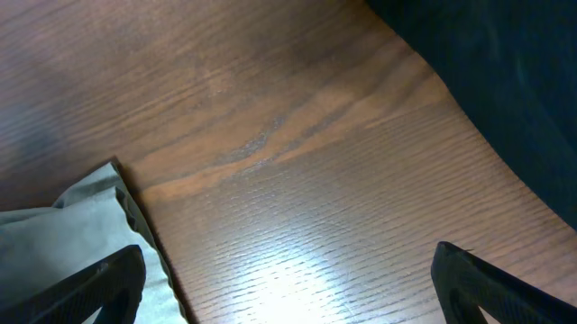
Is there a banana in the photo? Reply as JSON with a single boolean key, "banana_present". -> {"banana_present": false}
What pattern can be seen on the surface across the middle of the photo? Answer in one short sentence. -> It has a streaky wood grain with darker, wavy lines.
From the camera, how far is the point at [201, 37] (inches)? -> 9.3 inches.
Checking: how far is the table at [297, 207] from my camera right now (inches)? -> 9.1 inches.
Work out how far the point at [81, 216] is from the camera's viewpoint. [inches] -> 10.2 inches.
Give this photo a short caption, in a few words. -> Fabric on a brown wooden surface
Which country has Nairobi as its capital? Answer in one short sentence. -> Nairobi is the capital of Kenya.
